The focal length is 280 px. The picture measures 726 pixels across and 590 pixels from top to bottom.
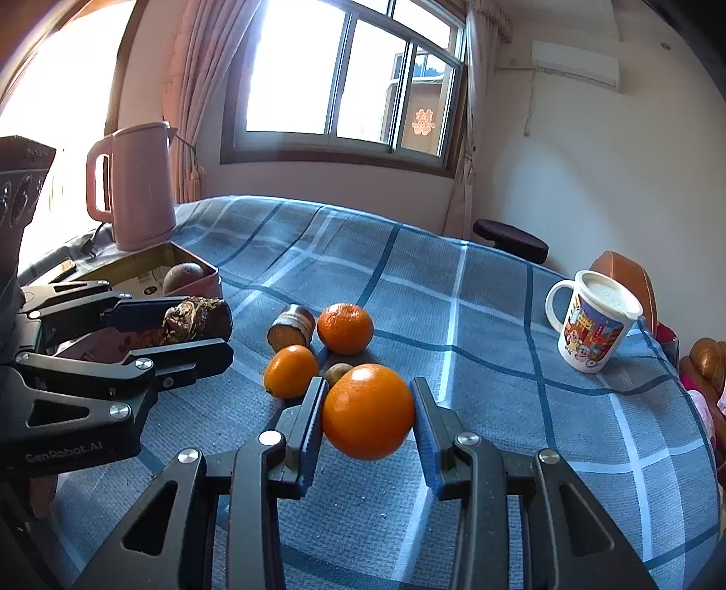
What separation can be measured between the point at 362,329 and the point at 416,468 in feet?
0.374

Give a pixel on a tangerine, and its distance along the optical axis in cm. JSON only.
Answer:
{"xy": [345, 328], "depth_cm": 21.8}

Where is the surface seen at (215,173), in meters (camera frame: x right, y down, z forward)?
(-0.655, -0.605, 0.968)

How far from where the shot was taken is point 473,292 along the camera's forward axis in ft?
1.117

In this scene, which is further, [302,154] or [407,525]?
[302,154]

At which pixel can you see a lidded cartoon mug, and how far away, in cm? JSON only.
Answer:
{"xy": [590, 327], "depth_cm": 22.6}

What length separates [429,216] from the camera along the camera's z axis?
2.104 m

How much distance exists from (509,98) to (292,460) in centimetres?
276.8

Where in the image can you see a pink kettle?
(136, 186)

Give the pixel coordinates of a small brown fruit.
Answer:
(338, 372)

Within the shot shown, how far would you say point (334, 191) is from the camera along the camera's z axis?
4.737ft

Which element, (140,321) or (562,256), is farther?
(562,256)

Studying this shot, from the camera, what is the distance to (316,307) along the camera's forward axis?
28.8 cm

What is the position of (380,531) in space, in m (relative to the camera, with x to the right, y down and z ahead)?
(0.007, 0.115, 0.114)

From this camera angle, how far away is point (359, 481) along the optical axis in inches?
5.50

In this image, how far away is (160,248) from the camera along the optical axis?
0.905ft

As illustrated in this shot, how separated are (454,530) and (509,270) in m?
0.329

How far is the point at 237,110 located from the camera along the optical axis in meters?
0.880

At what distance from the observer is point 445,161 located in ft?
6.445

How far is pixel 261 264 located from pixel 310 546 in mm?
322

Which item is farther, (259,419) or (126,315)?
(259,419)
